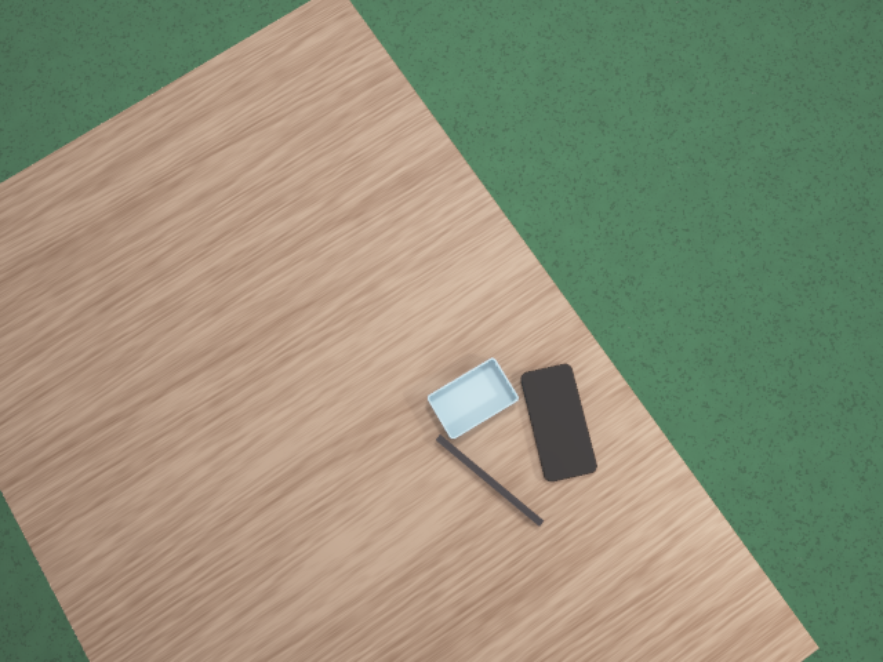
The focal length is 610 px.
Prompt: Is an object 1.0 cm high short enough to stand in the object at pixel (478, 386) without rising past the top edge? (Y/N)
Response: Y

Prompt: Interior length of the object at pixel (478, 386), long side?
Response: 9.6 cm

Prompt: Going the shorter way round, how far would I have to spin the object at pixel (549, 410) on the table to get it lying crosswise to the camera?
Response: 78°

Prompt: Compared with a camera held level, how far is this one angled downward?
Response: 80°

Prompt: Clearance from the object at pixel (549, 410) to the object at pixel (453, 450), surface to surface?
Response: 4.1 cm

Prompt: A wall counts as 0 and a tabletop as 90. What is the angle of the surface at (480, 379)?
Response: 90°

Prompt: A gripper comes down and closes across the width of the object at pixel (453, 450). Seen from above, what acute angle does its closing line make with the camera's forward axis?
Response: 39°

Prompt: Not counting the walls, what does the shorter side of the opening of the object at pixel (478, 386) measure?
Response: 6.0 cm

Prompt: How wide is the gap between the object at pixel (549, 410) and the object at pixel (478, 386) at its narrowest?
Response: 0.9 cm

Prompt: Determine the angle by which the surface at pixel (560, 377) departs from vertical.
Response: 90°

